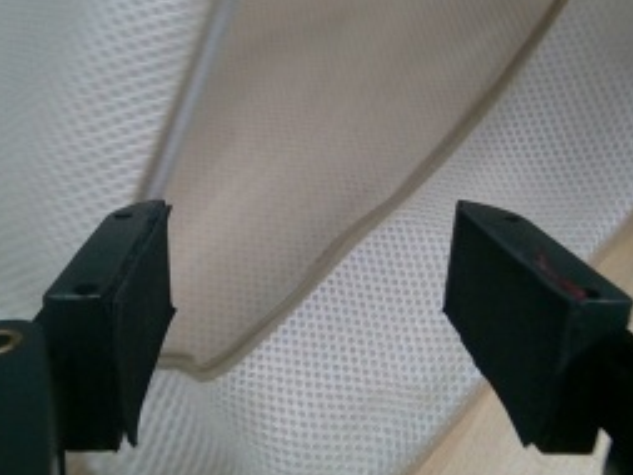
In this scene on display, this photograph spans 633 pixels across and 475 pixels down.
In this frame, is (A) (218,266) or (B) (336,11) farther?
(B) (336,11)

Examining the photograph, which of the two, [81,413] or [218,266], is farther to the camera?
[218,266]

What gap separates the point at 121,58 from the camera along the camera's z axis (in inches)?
6.71

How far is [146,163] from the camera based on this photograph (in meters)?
0.17

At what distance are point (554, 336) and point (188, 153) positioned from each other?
0.21 metres

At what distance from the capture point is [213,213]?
24.0cm

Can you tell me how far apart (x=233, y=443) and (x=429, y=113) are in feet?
0.62

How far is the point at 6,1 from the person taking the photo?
0.668 ft

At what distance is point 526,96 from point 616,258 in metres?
0.09

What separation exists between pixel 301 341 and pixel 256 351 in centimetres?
1.9

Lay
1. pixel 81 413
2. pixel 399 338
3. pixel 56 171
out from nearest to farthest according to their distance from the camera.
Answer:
pixel 81 413
pixel 56 171
pixel 399 338

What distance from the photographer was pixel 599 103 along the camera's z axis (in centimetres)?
29.0

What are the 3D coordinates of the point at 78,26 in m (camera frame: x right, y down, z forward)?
(-0.081, -0.072, 0.175)

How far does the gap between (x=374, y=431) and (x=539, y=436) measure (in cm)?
14.0

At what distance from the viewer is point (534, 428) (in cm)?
7.9

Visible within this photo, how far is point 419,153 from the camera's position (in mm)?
275

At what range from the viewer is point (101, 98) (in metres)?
0.17

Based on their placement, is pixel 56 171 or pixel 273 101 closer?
pixel 56 171

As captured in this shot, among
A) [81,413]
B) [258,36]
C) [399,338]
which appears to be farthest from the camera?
[258,36]

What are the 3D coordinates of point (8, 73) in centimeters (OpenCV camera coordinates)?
(-11.8, -6.3, 19.3)

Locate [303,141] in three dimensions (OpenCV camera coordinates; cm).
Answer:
(-0.7, -4.8, 27.0)

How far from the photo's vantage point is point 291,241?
0.24 m

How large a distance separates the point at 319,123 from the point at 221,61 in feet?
0.22
